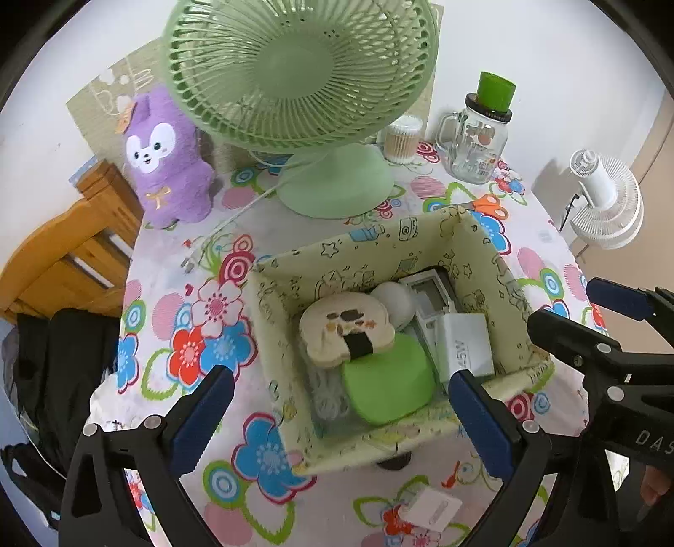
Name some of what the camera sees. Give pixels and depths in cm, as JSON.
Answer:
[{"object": "fabric bin", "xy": [362, 248], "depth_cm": 19.9}, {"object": "green bowl", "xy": [388, 381], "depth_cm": 19.1}, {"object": "grey remote", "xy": [430, 295], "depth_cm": 24.3}]

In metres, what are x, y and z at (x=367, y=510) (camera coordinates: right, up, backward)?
(0.026, -0.204, -0.179)

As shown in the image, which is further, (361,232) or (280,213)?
(280,213)

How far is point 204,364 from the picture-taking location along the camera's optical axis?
0.812 ft

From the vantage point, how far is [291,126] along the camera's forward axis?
0.173 metres

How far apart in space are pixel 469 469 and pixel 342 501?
0.127 meters

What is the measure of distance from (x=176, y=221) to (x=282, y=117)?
0.286 meters

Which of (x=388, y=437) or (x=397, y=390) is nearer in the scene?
(x=388, y=437)

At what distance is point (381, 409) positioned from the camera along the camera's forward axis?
0.588ft

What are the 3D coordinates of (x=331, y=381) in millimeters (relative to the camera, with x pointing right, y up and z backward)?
(-7, -75, -212)

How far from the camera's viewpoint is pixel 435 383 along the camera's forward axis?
212 mm

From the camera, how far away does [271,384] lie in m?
0.148

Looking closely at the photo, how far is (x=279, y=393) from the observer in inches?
5.74

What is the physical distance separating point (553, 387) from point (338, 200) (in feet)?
1.190

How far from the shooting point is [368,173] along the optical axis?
1.105 ft

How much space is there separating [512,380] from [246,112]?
0.279m

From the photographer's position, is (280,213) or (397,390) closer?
(397,390)

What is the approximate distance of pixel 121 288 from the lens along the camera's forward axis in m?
0.504
